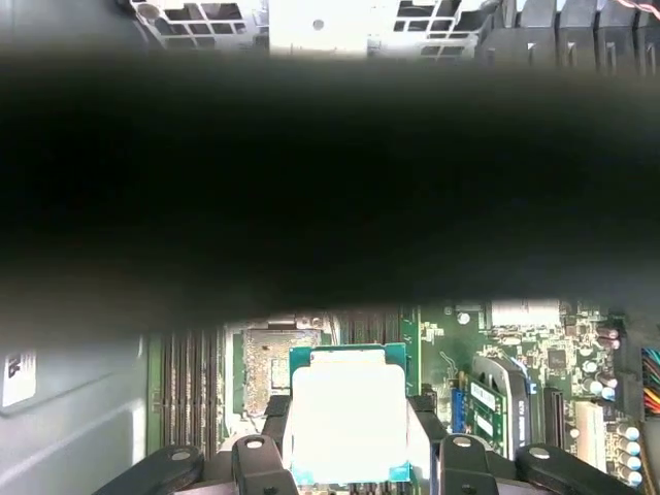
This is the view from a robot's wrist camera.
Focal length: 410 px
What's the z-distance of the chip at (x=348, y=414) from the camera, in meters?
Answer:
0.15 meters
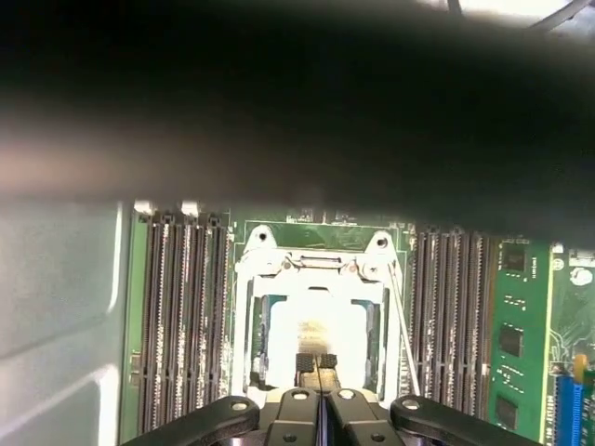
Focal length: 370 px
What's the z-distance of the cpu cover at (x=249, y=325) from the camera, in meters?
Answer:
0.17 meters
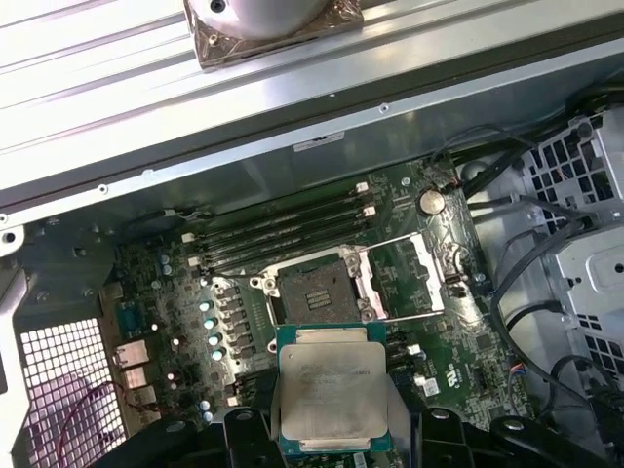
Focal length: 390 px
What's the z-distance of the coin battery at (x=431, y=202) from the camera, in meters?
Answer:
0.32 meters
